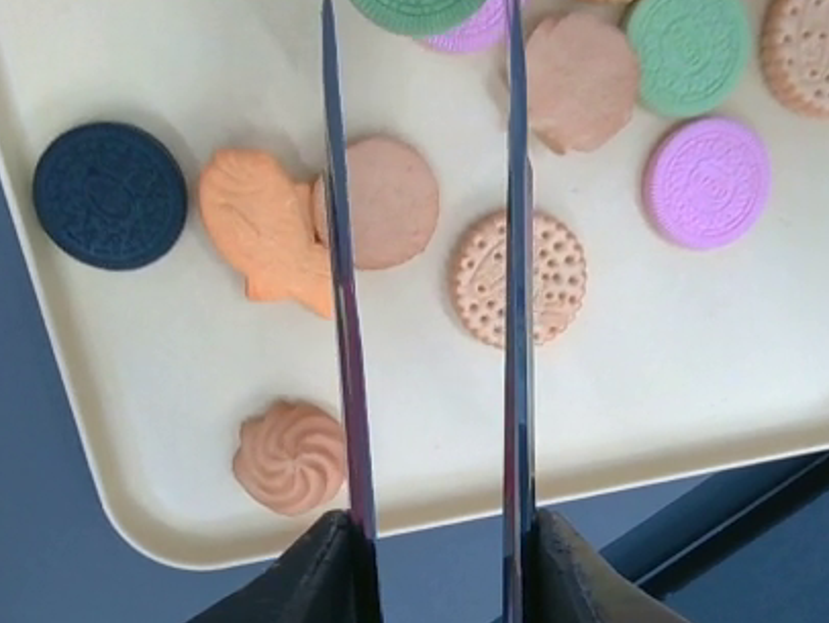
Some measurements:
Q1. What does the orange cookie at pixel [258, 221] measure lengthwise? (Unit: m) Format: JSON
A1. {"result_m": 0.049}

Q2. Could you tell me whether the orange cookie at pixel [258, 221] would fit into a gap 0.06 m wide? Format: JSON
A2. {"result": true}

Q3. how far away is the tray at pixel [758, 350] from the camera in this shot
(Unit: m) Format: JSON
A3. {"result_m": 0.306}

